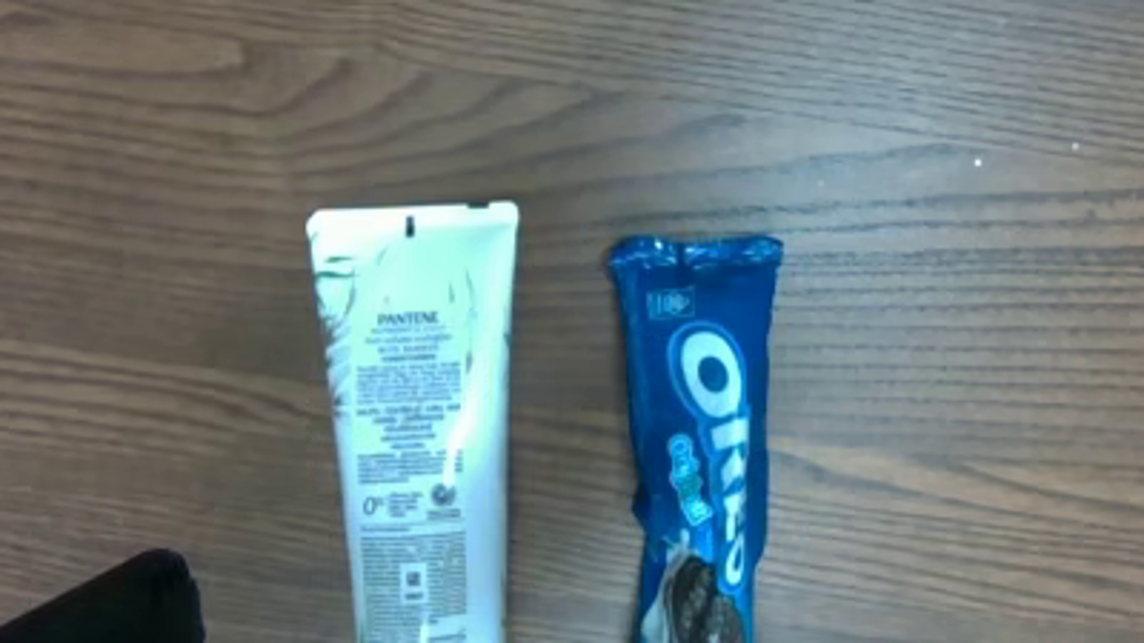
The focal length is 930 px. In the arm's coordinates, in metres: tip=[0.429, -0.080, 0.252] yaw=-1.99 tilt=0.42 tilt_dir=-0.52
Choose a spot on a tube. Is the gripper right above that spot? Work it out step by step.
Tube: at (416, 261)
Spot straight below the gripper: (643, 354)
Gap right in the picture ≈ -0.083 m
Gap up in the picture ≈ 0.032 m
Picture right, in the arm's axes = (cos(yaw), sin(yaw)) = (cos(-1.99), sin(-1.99)) = (-0.407, -0.913)
Picture up, in the arm's axes = (-sin(yaw), cos(yaw)) = (0.913, -0.407)
Move = gap right · picture right + gap up · picture up = -0.083 · (-0.407, -0.913) + 0.032 · (0.913, -0.407) = (0.063, 0.063) m
Target = tip + move = (0.429, -0.080) + (0.063, 0.063) = (0.492, -0.017) m
Distance to move = √(0.063² + 0.063²) = 0.089 m
Lined up (within 0.02 m)? 0.089 ≥ 0.02, so no
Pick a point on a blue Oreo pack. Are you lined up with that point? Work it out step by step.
Blue Oreo pack: at (693, 287)
Spot straight below the gripper: (643, 354)
Gap right in the picture ≈ 0.018 m
Gap up in the picture ≈ 0.024 m
Picture right, in the arm's axes = (cos(yaw), sin(yaw)) = (cos(-1.99), sin(-1.99)) = (-0.407, -0.913)
Picture up, in the arm's axes = (-sin(yaw), cos(yaw)) = (0.913, -0.407)
Move = gap right · picture right + gap up · picture up = 0.018 · (-0.407, -0.913) + 0.024 · (0.913, -0.407) = (0.015, -0.026) m
Target = tip + move = (0.429, -0.080) + (0.015, -0.026) = (0.444, -0.106) m
Distance to move = √(0.015² + (-0.026)²) = 0.030 m
Lined up (within 0.02 m)? 0.030 ≥ 0.02, so no
